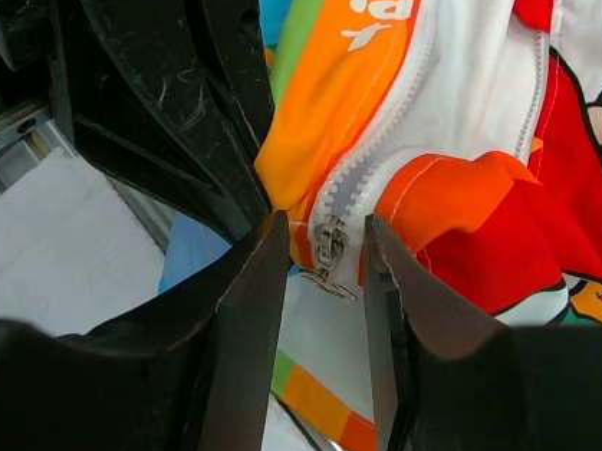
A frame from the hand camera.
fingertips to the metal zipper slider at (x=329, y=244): 1.7 centimetres
